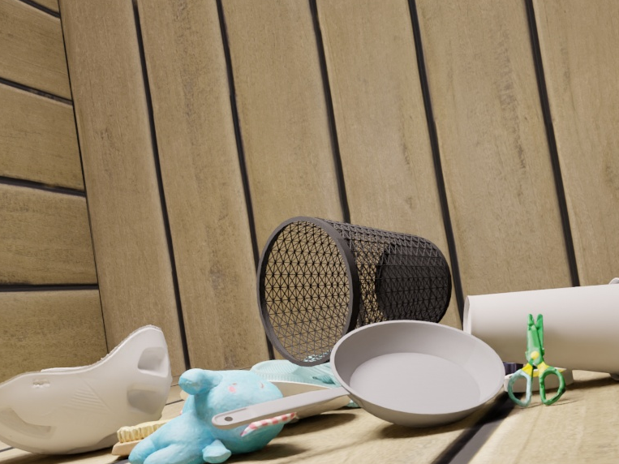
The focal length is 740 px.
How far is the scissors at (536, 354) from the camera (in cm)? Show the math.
Edges: (542, 314), (514, 402)
True size parallel to the image plane ≈ 11.0 cm
Apparent size = sqrt((542 - 514)^2 + (402 - 314)^2) = 92 px
Depth = focal length * true size / apparent size = 740 * 11.0 / 92 = 88.5 cm
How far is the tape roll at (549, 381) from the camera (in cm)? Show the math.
Edges: (505, 386), (573, 378)
True size parallel to the image plane ≈ 9.4 cm
Apparent size = sqrt((573 - 505)^2 + (386 - 378)^2) = 68 px
Depth = focal length * true size / apparent size = 740 * 9.4 / 68 = 102.3 cm
